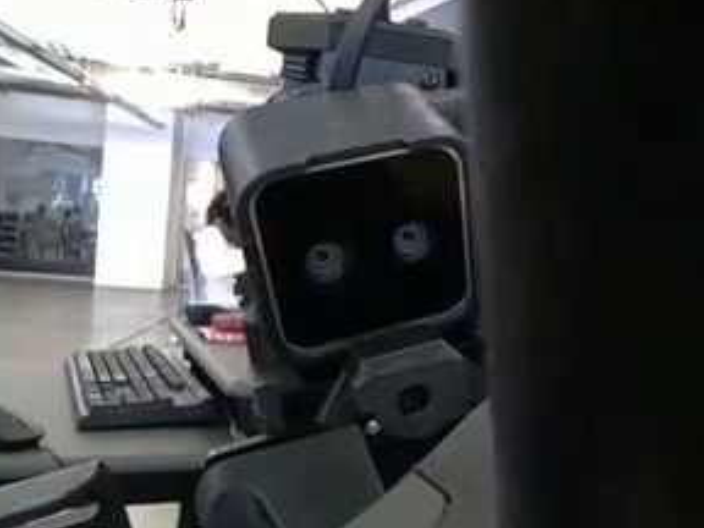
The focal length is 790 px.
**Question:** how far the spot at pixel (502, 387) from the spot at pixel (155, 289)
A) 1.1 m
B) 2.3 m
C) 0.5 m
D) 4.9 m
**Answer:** D) 4.9 m

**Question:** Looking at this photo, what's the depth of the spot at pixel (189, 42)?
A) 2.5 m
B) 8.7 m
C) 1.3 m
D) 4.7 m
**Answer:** D) 4.7 m

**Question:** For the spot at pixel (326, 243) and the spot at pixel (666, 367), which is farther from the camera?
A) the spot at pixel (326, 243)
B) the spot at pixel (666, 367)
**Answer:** A) the spot at pixel (326, 243)

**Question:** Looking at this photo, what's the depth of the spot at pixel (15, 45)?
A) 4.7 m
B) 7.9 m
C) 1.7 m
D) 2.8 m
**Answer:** A) 4.7 m

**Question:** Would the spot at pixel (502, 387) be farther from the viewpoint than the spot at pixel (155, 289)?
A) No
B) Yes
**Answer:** A) No

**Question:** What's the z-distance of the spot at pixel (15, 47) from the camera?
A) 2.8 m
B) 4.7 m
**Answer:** B) 4.7 m

